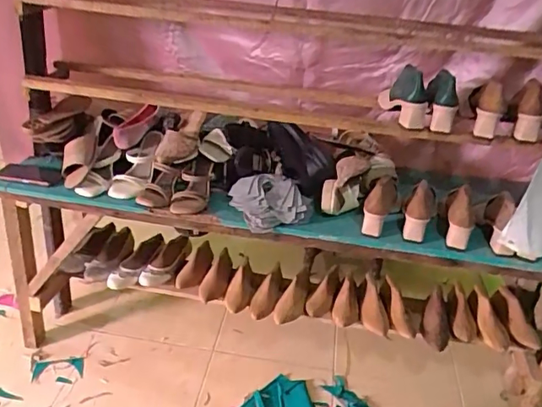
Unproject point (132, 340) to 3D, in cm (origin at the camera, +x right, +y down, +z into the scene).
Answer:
(-46.9, 46.6, 169.9)

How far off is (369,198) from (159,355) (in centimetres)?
91.0

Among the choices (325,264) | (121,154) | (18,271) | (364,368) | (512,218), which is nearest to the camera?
(512,218)

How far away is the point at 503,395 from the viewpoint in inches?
64.96

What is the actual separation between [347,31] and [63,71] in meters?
0.828

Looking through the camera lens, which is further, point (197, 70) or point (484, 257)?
point (197, 70)

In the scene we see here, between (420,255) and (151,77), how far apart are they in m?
0.906

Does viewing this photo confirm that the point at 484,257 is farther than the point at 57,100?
No

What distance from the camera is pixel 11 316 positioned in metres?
1.759

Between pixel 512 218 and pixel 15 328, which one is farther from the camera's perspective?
pixel 15 328

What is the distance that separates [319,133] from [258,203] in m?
0.254

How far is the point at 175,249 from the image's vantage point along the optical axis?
1701 millimetres

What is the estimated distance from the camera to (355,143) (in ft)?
4.568

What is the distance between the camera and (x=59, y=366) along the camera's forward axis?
1587 mm

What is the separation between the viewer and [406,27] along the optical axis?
53.26 inches

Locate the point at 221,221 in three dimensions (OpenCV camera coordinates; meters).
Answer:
(-0.124, 0.046, 1.254)

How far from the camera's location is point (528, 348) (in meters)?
1.500

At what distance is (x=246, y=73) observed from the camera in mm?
1702

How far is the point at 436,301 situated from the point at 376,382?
339mm

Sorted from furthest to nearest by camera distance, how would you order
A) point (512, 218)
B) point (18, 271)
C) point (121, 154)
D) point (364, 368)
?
1. point (364, 368)
2. point (18, 271)
3. point (121, 154)
4. point (512, 218)

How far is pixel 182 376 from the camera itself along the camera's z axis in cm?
158.8

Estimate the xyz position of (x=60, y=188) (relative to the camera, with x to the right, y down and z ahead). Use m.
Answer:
(-0.557, -0.039, 1.323)

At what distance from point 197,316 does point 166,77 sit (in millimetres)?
852
